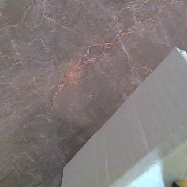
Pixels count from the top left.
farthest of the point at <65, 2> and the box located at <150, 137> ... the point at <65, 2>
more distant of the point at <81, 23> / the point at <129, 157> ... the point at <81, 23>
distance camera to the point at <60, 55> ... 16 centimeters
